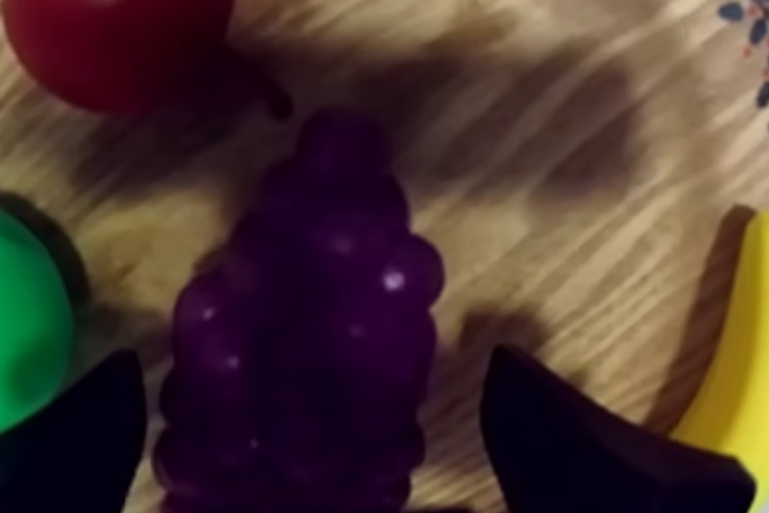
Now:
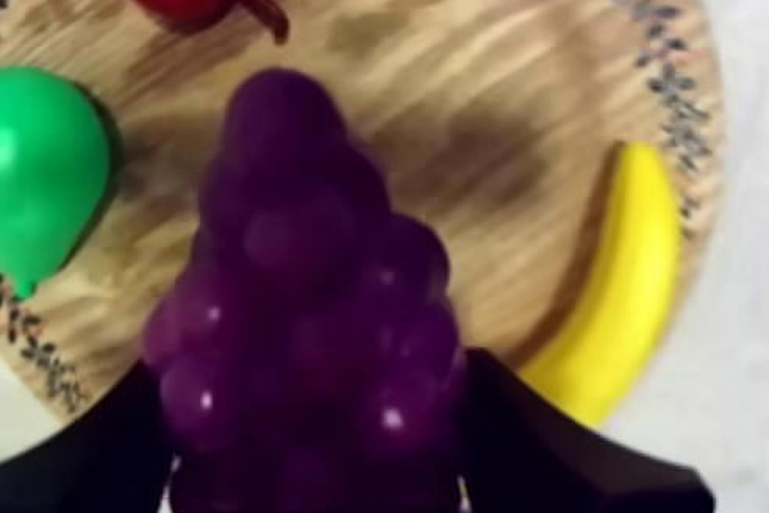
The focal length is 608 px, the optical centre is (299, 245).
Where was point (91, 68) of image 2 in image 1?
[28, 172]
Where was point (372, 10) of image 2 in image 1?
[406, 57]
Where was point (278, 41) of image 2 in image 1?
[279, 117]
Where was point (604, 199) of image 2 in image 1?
[715, 278]
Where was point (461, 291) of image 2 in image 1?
hidden
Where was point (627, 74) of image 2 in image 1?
[746, 118]
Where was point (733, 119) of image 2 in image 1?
out of view
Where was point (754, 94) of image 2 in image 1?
out of view
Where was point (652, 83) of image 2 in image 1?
out of view
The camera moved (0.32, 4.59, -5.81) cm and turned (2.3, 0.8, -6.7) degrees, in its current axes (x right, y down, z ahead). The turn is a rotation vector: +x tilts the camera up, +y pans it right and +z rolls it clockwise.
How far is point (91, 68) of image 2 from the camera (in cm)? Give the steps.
Match in image 1: (28, 172)
Lens distortion: too large to triangulate
Estimated depth: about 22.0 cm
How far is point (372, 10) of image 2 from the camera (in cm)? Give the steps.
Match in image 1: (406, 57)
Lens distortion: too large to triangulate
Estimated depth: about 20.0 cm
